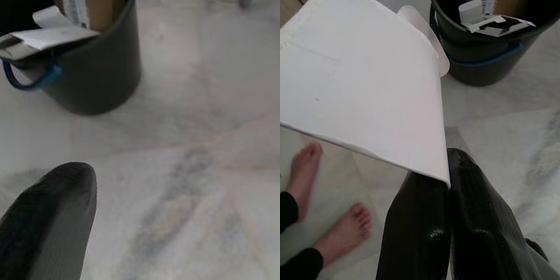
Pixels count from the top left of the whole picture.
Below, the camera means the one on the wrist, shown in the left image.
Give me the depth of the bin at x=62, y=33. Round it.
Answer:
~0.62 metres
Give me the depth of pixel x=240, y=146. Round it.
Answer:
~0.75 metres
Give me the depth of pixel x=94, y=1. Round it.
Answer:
~0.70 metres
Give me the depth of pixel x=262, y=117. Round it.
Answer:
~0.77 metres
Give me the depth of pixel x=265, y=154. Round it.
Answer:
~0.74 metres
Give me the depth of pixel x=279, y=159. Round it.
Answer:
~0.73 metres
